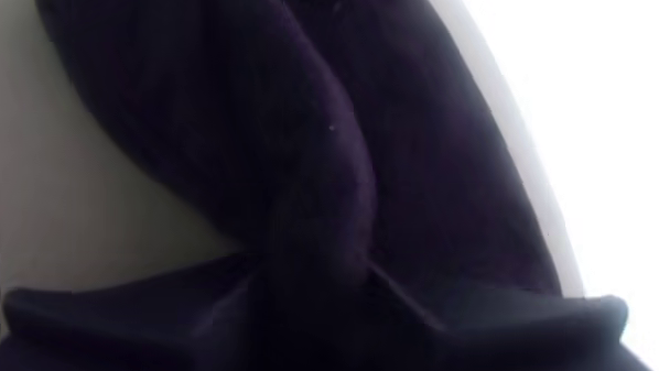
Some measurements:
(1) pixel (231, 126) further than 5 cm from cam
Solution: yes
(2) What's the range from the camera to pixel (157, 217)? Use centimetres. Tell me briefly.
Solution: About 8.0 cm.
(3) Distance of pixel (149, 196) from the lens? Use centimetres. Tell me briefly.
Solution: It's about 7.9 cm away.
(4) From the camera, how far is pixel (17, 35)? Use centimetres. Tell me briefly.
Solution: It's 6.3 cm away.
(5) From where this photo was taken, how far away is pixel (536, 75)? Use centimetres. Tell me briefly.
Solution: 41.6 cm from the camera.
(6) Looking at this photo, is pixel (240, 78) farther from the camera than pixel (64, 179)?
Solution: yes
